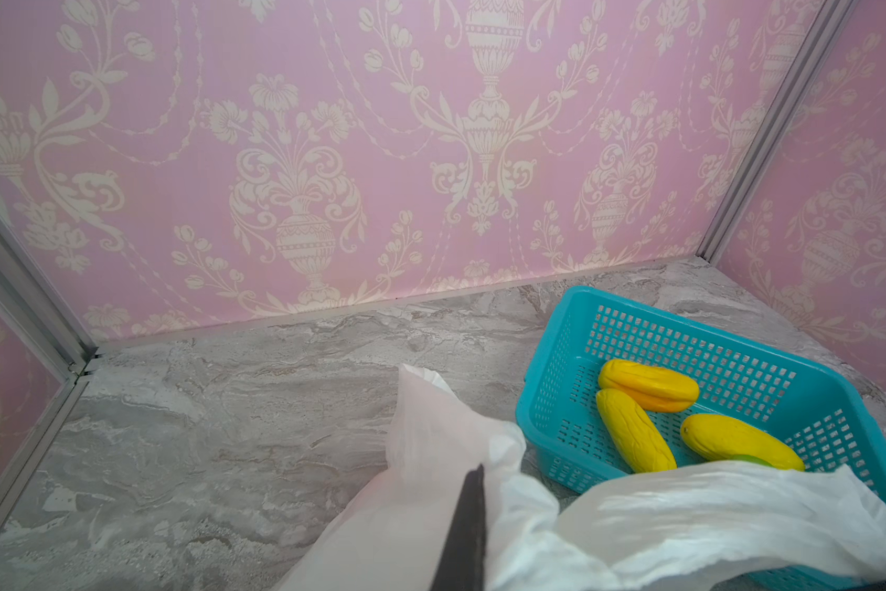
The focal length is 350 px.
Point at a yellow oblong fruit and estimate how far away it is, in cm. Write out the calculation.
Location: (642, 447)
Edges: (614, 444), (650, 420)
Apparent size = √((650 − 614)² + (444 − 420)²) = 43 px
True size ≈ 5.3 cm
Distance from the camera = focal length × true size ÷ apparent size = 350 × 5.3 ÷ 43 = 43.1 cm
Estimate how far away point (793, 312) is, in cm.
75.4
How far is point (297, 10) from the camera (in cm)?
40.2
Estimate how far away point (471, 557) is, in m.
0.065
